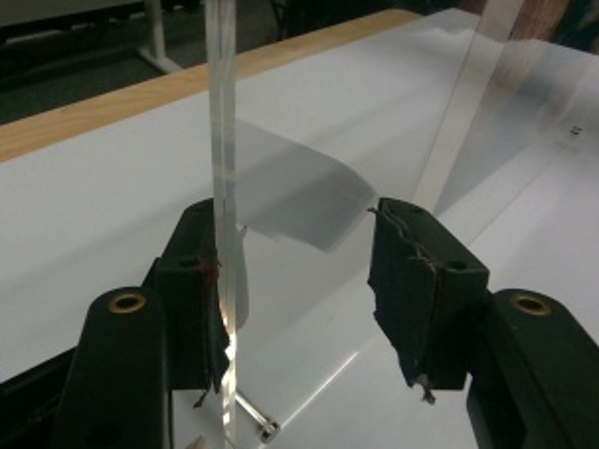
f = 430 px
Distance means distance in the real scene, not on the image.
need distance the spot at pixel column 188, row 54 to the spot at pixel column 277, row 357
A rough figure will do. 1.97 m
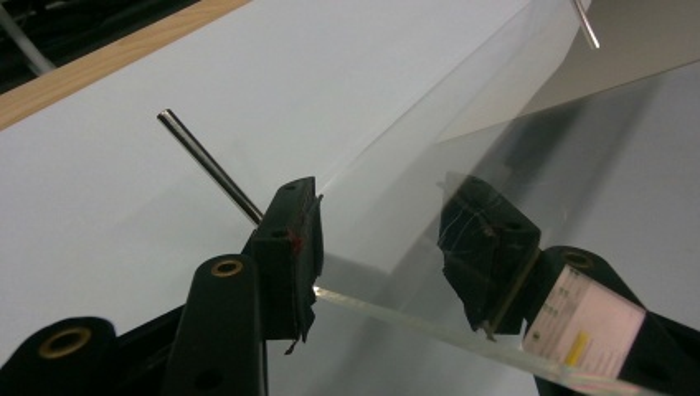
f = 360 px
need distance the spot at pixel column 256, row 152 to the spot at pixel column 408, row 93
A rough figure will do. 0.10 m
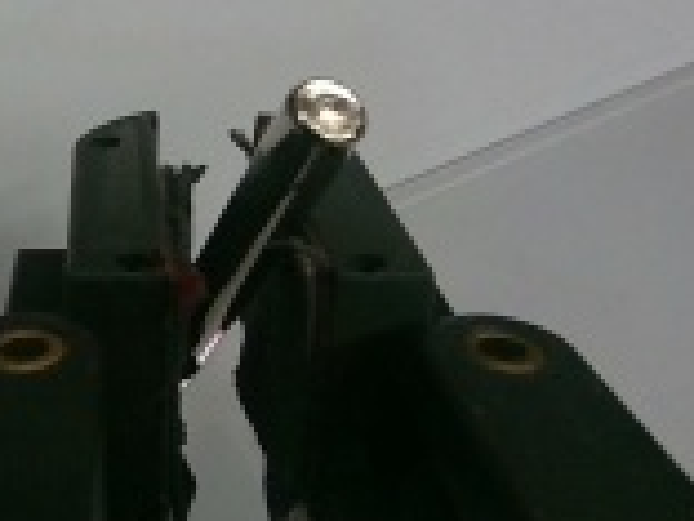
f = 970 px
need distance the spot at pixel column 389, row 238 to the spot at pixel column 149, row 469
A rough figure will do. 0.03 m
